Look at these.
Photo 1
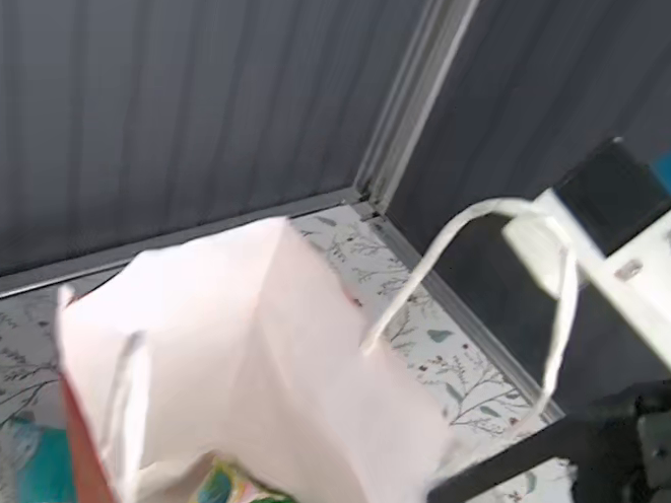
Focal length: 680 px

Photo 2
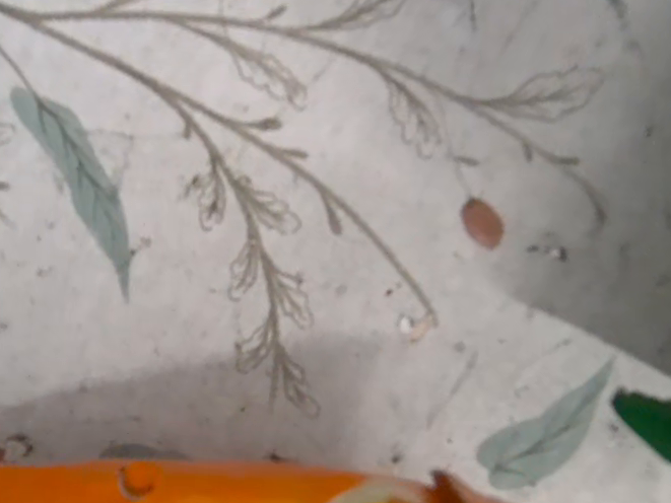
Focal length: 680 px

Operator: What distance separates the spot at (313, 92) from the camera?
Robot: Roughly 116 millimeters from the viewpoint.
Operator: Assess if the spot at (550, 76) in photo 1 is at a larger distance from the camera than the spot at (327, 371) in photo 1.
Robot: yes
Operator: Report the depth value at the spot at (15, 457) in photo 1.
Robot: It's 512 millimeters away.
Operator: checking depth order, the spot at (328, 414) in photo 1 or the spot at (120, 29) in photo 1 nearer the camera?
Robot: The spot at (328, 414) in photo 1, by the look of it.
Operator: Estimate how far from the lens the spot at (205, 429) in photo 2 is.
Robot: Estimated at 107 millimeters.
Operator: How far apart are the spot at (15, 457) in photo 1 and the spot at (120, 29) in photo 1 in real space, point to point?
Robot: About 348 millimeters, straight-line.
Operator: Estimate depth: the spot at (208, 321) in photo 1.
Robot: It's about 343 millimeters away.
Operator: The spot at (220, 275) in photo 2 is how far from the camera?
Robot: It's about 110 millimeters away.
